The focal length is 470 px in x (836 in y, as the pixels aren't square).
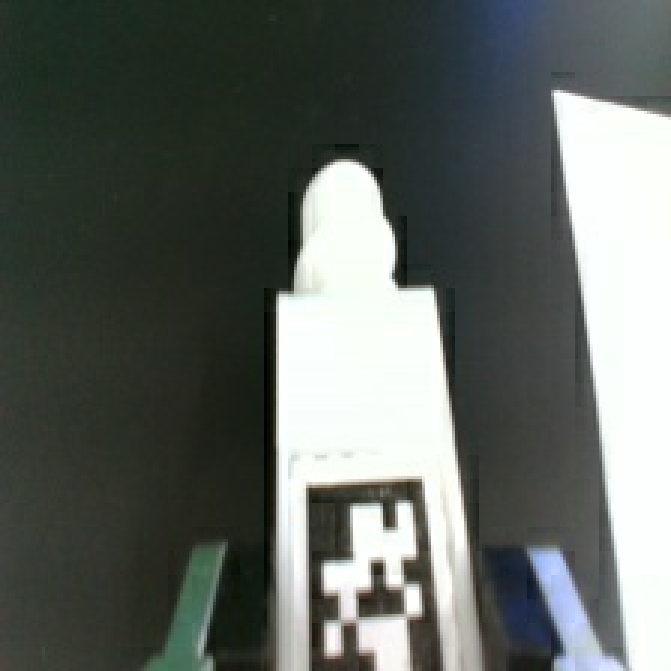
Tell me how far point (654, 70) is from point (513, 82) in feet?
0.233

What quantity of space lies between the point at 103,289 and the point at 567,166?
17.6 cm

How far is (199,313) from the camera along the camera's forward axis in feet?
0.508

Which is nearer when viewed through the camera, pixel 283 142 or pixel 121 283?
pixel 121 283

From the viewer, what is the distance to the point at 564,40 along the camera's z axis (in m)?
0.222

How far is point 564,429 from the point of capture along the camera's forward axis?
0.150 m

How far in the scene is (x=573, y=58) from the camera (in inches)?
8.56

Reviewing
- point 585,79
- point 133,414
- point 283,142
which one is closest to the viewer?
point 133,414

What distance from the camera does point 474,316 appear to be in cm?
16.3

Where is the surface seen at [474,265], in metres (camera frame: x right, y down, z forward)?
(0.048, -0.013, 0.171)

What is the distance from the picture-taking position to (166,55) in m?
0.198

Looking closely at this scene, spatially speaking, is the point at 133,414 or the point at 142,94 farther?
the point at 142,94

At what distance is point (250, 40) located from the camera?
0.206 meters

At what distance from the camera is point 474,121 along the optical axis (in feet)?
0.649

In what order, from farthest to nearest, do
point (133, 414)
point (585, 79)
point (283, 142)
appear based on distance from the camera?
point (585, 79), point (283, 142), point (133, 414)

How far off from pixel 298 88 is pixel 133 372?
94mm

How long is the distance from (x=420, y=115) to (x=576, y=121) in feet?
0.221

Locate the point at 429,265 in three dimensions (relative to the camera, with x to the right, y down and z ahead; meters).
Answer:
(0.032, -0.013, 0.169)

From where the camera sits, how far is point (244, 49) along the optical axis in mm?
203

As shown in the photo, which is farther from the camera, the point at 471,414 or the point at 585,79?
the point at 585,79

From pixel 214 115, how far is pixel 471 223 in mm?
103

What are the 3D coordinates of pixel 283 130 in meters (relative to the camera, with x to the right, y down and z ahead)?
(-0.023, -0.045, 0.188)

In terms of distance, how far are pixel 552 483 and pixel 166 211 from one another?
0.453ft
